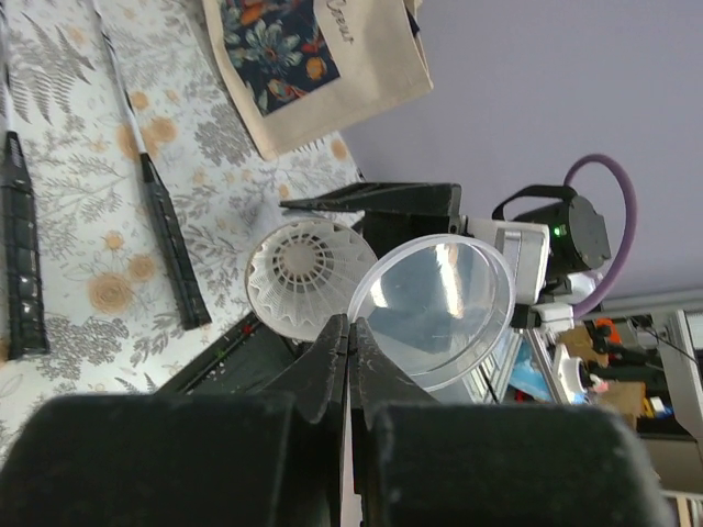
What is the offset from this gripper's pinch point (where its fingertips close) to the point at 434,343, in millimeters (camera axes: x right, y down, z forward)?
(35, 11, 25)

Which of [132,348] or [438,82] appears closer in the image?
[132,348]

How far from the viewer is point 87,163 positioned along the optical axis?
43.1 centimetres

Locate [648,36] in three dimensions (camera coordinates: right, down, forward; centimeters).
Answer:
(38.4, -30.0, 55.1)

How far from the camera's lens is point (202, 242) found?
516 millimetres

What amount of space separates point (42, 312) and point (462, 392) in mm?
803

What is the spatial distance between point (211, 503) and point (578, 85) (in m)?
0.731

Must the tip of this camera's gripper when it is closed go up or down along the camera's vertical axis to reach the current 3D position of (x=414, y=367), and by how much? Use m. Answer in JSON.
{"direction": "down", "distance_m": 0.021}

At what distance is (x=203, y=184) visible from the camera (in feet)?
1.749

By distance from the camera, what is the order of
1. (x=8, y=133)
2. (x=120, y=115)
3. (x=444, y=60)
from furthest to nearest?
(x=444, y=60) > (x=120, y=115) > (x=8, y=133)

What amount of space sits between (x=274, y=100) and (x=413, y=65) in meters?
0.195

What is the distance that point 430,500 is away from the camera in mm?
29

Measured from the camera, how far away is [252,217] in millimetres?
581

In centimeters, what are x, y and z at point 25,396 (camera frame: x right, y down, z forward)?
(-27.6, 10.9, 35.7)

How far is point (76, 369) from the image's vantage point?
1.276 ft

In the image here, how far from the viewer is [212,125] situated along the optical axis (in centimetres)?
56.1

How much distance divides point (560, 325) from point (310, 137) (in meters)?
0.441

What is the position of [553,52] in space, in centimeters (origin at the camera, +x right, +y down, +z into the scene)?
(28.6, -30.8, 60.6)

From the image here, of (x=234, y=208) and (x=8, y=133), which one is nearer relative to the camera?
(x=8, y=133)

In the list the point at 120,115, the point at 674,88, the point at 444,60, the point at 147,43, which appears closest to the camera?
the point at 120,115

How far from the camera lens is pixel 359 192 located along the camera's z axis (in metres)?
0.330

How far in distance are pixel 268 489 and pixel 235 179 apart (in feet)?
1.888

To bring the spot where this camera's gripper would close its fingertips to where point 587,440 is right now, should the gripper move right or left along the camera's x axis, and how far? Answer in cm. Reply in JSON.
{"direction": "right", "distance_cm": 2.0}

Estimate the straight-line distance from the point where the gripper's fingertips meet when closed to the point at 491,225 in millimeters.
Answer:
166

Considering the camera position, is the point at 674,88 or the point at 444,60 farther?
the point at 444,60

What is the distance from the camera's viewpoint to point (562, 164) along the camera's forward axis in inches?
26.87

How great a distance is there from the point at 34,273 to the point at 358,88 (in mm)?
401
